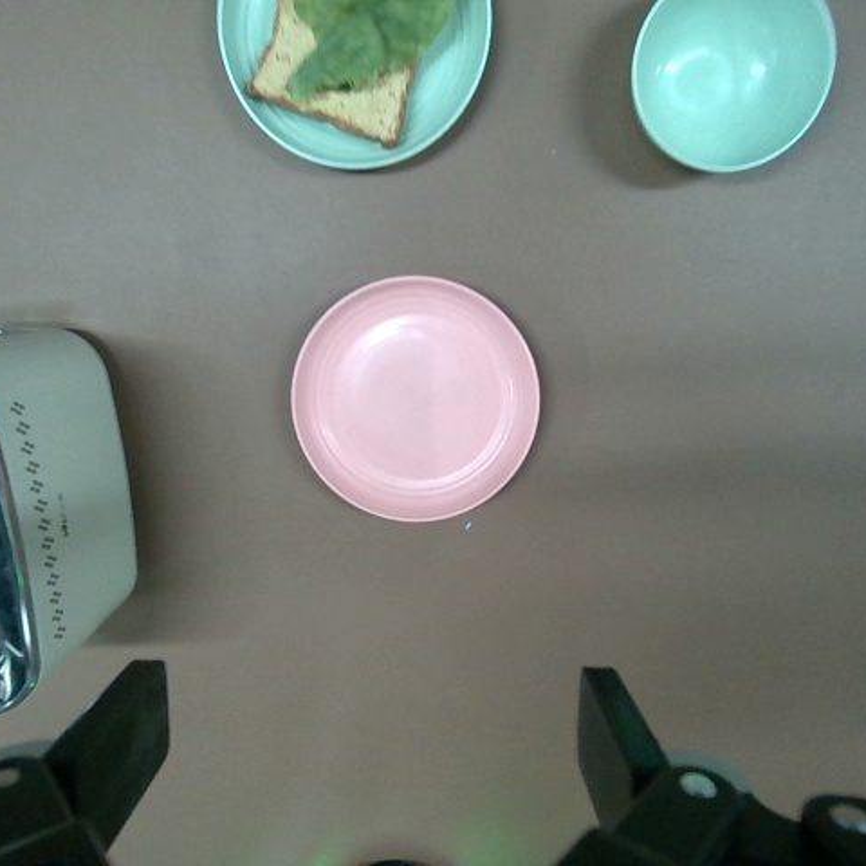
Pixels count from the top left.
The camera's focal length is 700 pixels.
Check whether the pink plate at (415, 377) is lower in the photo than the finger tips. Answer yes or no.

No.

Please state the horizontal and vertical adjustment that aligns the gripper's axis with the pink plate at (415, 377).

0.7 centimeters to the right, then 7.7 centimeters up.

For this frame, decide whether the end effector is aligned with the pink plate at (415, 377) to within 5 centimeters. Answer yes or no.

No.

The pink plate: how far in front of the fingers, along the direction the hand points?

42.1 centimeters.

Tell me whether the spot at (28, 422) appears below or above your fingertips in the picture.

Above.

